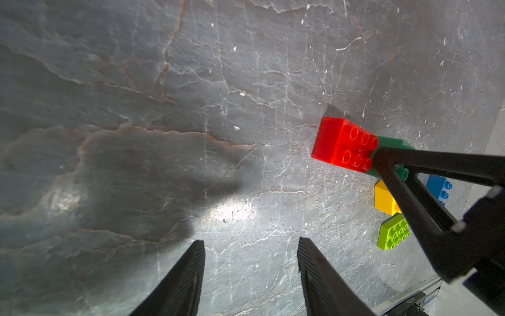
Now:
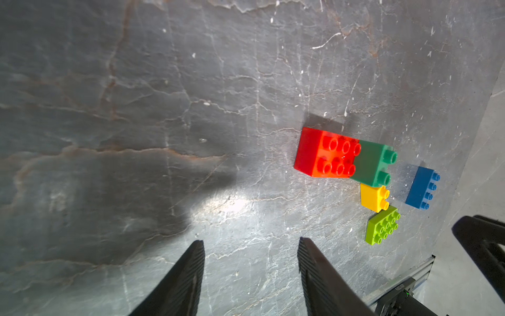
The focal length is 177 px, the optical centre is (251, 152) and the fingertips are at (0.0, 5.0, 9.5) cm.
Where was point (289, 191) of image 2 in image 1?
[309, 186]
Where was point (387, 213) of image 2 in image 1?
[400, 218]
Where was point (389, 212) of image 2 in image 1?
[402, 217]
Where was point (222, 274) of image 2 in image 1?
[244, 263]
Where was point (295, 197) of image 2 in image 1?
[314, 193]
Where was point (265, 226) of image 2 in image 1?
[285, 219]
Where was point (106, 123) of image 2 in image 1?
[158, 105]
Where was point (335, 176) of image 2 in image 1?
[353, 168]
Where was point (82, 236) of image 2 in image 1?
[127, 209]
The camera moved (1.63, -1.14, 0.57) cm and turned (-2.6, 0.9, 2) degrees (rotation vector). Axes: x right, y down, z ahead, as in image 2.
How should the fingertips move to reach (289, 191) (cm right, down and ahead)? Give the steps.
Same point in image 1: (309, 186)
Lens distortion: small
With the camera's turn undone = (309, 186) rotated by (2.6, -0.9, -2) degrees = (307, 176)
Shift in x = 307 - 289 = 18 px
Pixels from centre = 307 - 251 = 56 px
Depth = (focal length * move right - pixels from centre * move ahead) / shift = (177 * 1.63 - 56 * 0.57) / 18 = (288.51 - 31.92) / 18 = 256.59 / 18 = 14.3 cm
Right of the camera: about 3.1 cm
Down from the camera: about 2.9 cm
From the fingertips = (right, down, depth) - fingertips = (3.1, 2.9, 14.3) - (0.0, 5.0, 9.5) = (3.1, -2.1, 4.8) cm
If I closed now, would that point be between the fingertips? no
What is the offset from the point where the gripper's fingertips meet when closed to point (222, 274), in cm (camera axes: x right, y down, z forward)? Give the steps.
Same point in image 1: (244, 263)
Lens distortion: small
With the camera's turn undone = (244, 263) rotated by (2.6, -0.9, -2) degrees = (245, 252)
Shift in x = 245 - 222 = 23 px
Pixels from centre = 245 - 251 = -6 px
Depth = (focal length * move right - pixels from centre * move ahead) / shift = (177 * 1.63 - (-6) * 0.57) / 23 = (288.51 - (-3.42)) / 23 = 291.93 / 23 = 12.7 cm
Right of the camera: about -2.1 cm
Down from the camera: about 8.2 cm
From the fingertips = (right, down, depth) - fingertips = (-2.1, 8.2, 12.7) - (0.0, 5.0, 9.5) = (-2.1, 3.2, 3.2) cm
If I closed now, would that point be between the fingertips? no
